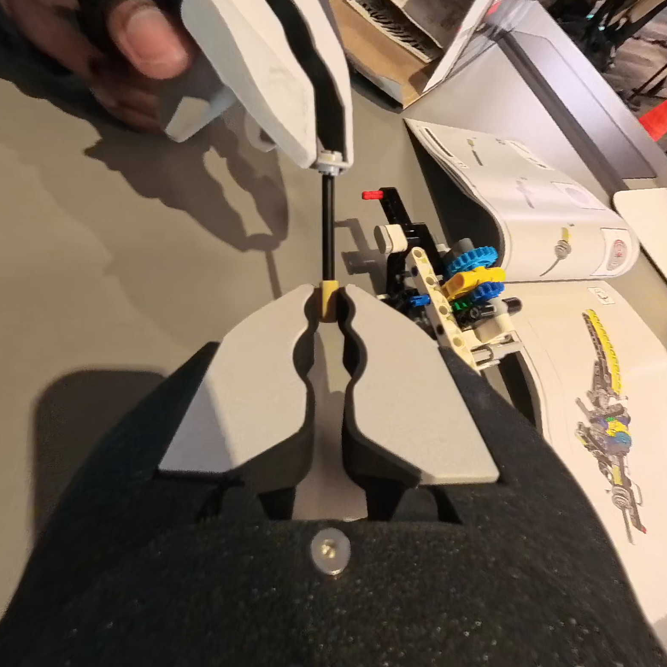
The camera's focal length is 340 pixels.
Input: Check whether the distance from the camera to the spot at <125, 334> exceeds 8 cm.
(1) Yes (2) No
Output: 1
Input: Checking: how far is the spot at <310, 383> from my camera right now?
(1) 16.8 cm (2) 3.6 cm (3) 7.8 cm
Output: 1
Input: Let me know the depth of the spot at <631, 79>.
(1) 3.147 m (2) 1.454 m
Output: 1
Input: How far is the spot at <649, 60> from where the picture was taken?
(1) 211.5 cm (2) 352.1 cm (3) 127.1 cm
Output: 2
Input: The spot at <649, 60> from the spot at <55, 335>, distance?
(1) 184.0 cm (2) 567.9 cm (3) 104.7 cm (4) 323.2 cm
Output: 2
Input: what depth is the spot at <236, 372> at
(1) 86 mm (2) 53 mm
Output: 1
